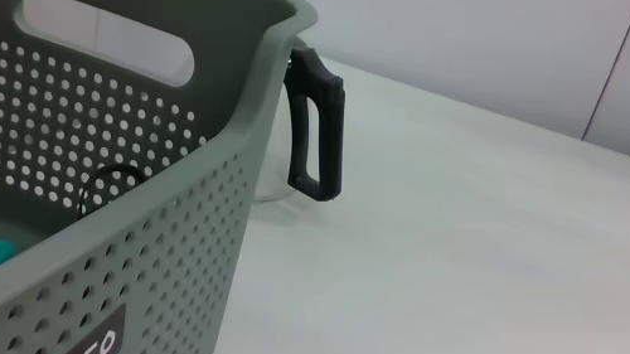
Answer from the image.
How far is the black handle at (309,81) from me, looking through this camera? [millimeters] 540 millimeters.
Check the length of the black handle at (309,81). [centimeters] 11.1 centimeters.
